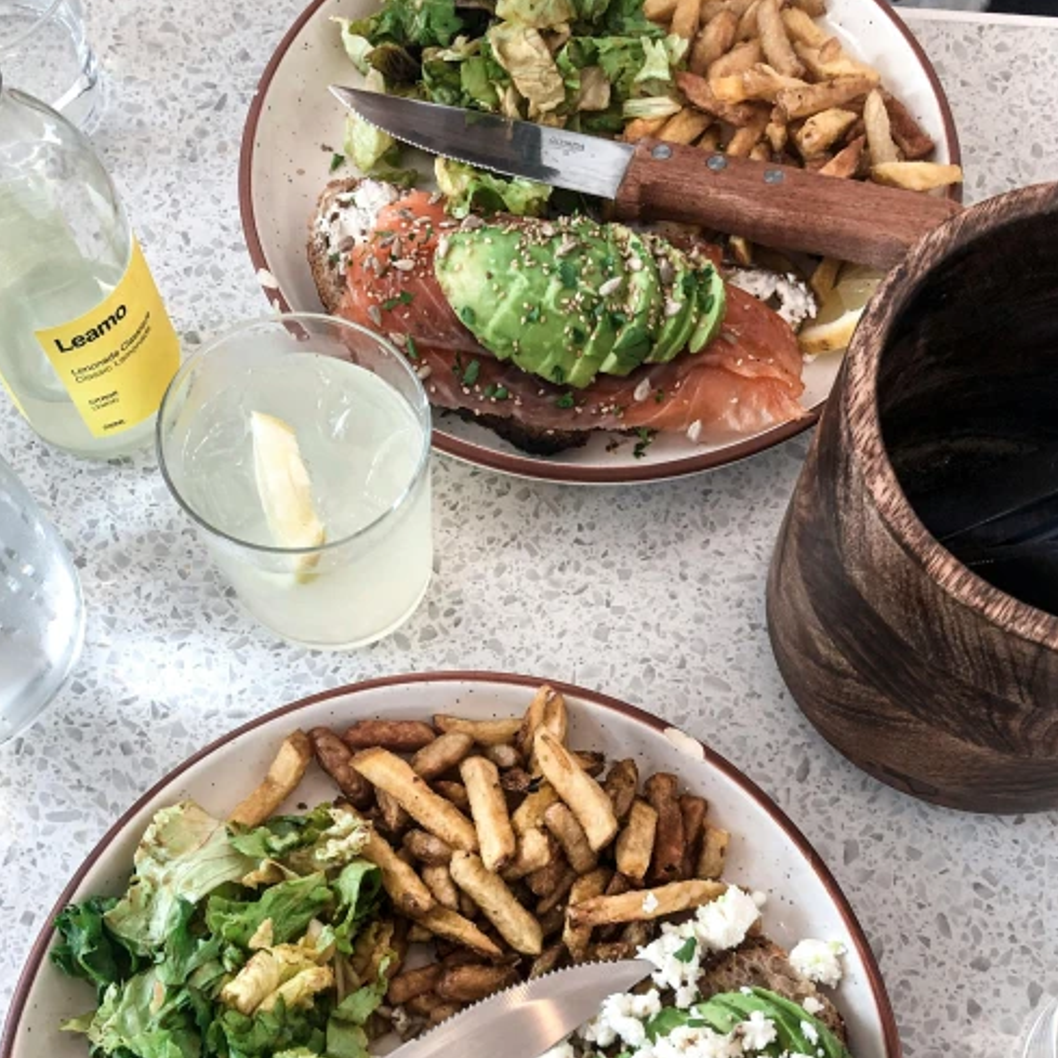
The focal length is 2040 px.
(1) If I set the steak knife at 673,182 beside the smoked salmon slice at 494,386, which one is bigger?
Solution: steak knife
(2) How far should the jaws open to grab the glass of lemonade at 306,474? Answer in inches. Digits only.
Solution: 2.9
(3) Check whether the width of the steak knife at 673,182 is under 0.4 inches.
Solution: No.
